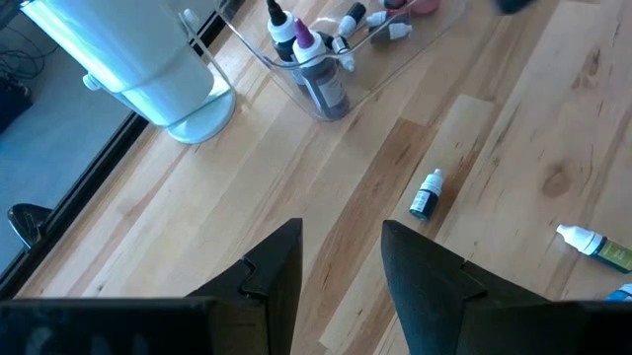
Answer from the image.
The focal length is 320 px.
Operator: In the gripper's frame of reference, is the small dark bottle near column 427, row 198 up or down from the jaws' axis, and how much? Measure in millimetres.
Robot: Down: 57mm.
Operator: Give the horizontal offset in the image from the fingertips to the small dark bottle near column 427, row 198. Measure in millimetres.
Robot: Right: 86mm.
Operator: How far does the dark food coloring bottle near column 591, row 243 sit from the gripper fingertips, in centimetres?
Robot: 23.4cm.
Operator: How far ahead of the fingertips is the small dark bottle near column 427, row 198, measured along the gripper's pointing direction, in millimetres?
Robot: 164mm.
